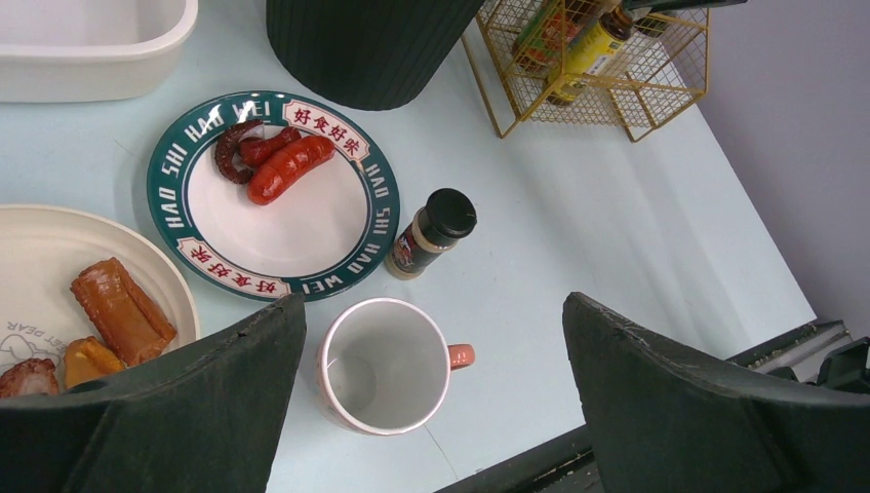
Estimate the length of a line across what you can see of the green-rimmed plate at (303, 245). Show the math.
Real size ≈ 19.9 cm
Edge pixels: (148, 196), (398, 196)
Size in pixels = 398 − 148 = 250 px
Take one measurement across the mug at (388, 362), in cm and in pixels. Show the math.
Real size ≈ 8.4 cm
Edge pixels: (343, 426), (424, 312)
Size in pixels = √((424 − 343)² + (426 − 312)²) = 140 px
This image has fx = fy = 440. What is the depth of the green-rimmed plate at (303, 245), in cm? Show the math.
Distance from the camera = focal length × real size / size in pixels = 440 × 19.9 / 250 = 35.0 cm
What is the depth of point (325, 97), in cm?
44.8
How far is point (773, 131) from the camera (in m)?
0.740
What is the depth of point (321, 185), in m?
0.403
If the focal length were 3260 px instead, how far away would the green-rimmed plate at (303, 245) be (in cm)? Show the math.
Distance from the camera = focal length × real size / size in pixels = 3260 × 19.9 / 250 = 259.5 cm
